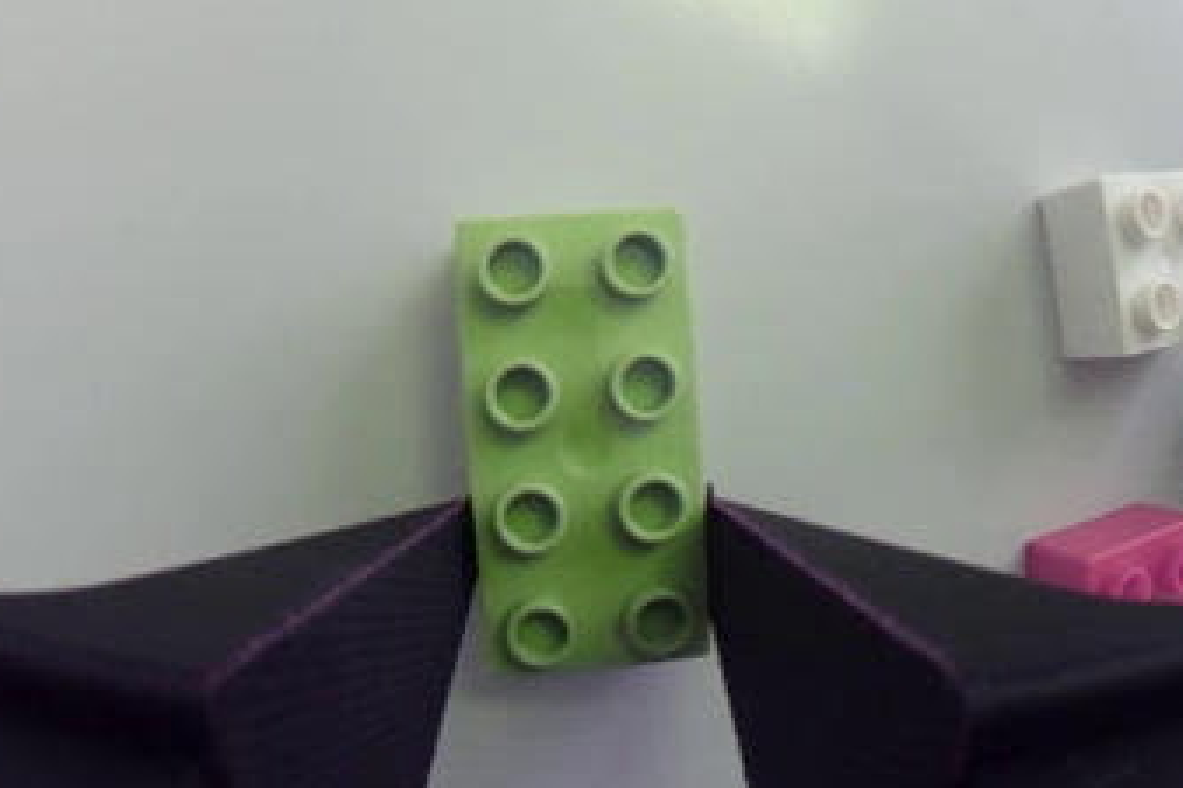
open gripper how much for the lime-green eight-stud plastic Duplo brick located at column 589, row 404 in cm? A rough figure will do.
Close to 3 cm.

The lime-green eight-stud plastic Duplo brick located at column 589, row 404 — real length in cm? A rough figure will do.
Somewhere around 6 cm.

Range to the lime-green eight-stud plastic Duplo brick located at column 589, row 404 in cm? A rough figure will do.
The camera is 10 cm from the lime-green eight-stud plastic Duplo brick located at column 589, row 404.

